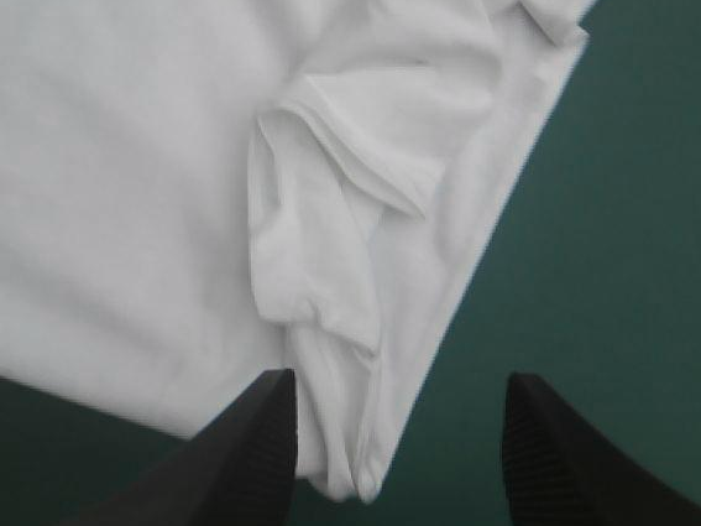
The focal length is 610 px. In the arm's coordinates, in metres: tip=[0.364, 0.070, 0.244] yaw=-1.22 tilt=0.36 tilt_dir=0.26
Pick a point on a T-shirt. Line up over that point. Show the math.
T-shirt: at (256, 178)
Going straight down, the gripper lands at: (383, 323)
Offset right in the picture: about -0.060 m
Offset up in the picture: about 0.064 m
Picture right, in the arm's axes = (cos(yaw), sin(yaw)) = (cos(-1.22), sin(-1.22)) = (0.344, -0.939)
Picture up, in the arm's axes = (-sin(yaw), cos(yaw)) = (0.939, 0.344)
Move = offset right * picture right + offset up * picture up = -0.060 * (0.344, -0.939) + 0.064 * (0.939, 0.344) = (0.039, 0.078) m
Target = tip + move = (0.364, 0.070) + (0.039, 0.078) = (0.403, 0.148) m
Length of the move = sqrt(0.039^2 + 0.078^2) = 0.087 m
Already lined up (within 0.02 m)? 0.087 >= 0.02, so no
